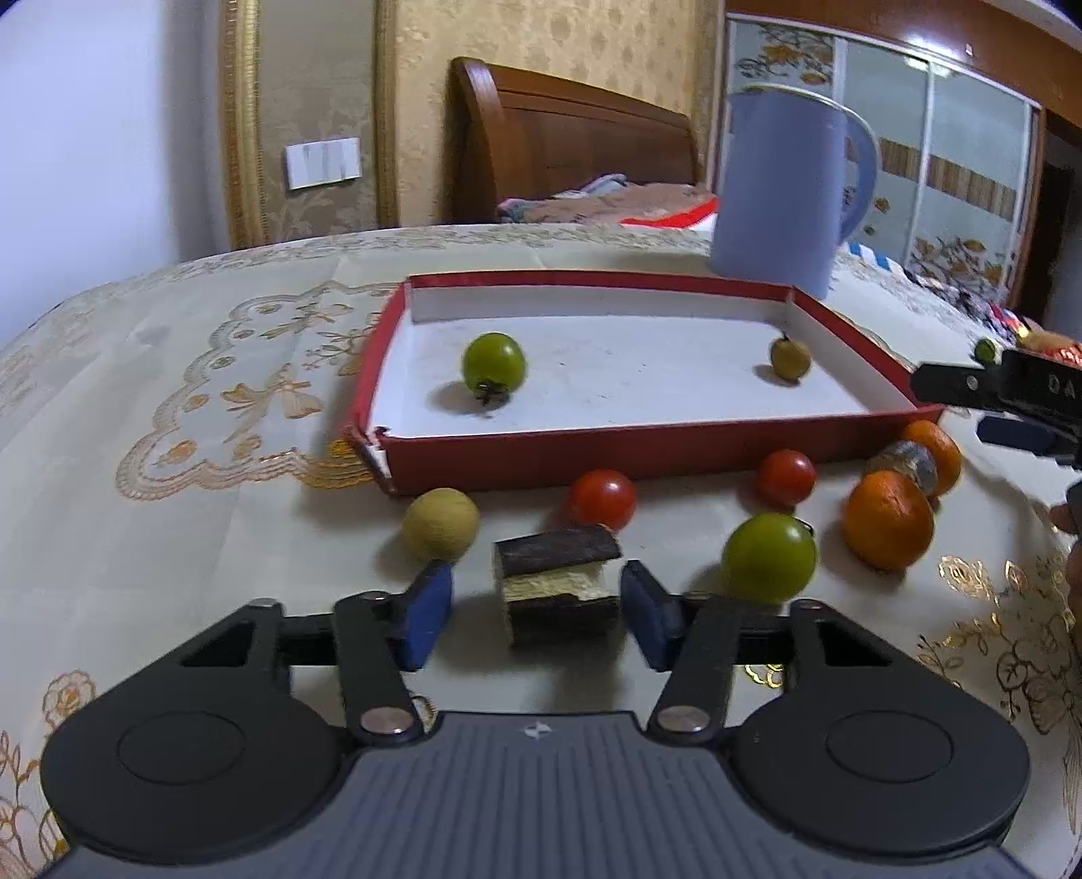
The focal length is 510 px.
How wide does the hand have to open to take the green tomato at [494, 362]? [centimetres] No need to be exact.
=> 3
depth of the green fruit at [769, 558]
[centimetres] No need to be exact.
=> 15
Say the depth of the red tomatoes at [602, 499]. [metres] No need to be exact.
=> 0.18
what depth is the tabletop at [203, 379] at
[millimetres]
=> 282
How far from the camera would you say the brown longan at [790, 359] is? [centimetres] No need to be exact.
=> 30
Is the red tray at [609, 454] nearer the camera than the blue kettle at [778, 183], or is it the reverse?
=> red tray
